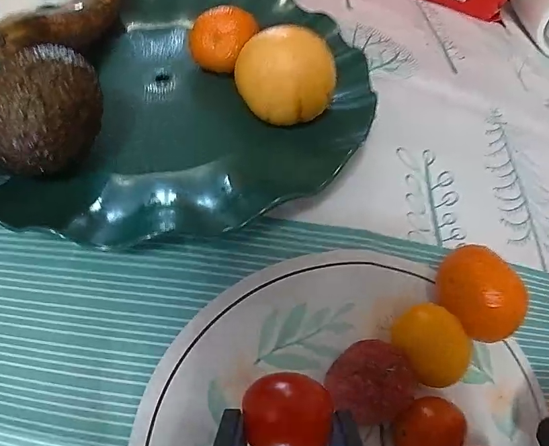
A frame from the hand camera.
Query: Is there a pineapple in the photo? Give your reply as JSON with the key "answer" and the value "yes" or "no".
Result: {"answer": "no"}
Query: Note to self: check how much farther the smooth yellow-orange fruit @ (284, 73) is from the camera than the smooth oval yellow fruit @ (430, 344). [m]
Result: 0.044
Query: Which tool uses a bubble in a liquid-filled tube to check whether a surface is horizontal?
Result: A spirit level
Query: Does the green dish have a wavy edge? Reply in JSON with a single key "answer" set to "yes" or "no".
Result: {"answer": "yes"}
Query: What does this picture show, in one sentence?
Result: A gripper is at a small red fruit on a leaf-patterned plate with other fruit, near a dark green wavy-edged dish that also holds fruit, on a patterned tablecloth.
